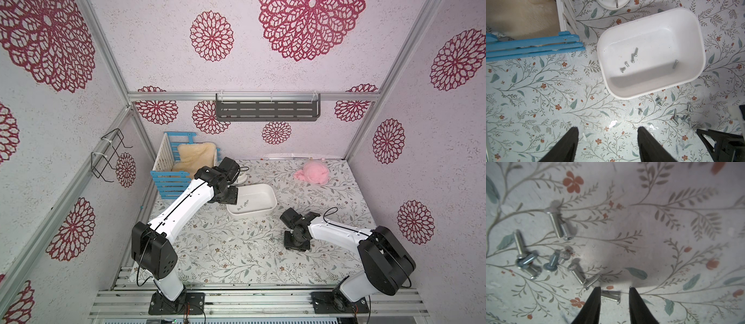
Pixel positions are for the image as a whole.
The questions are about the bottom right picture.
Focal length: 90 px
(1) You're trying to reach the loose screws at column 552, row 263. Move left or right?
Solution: left
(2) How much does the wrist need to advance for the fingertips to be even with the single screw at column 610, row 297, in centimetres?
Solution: 0.6
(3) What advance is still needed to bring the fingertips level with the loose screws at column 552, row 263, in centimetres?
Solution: 0.6
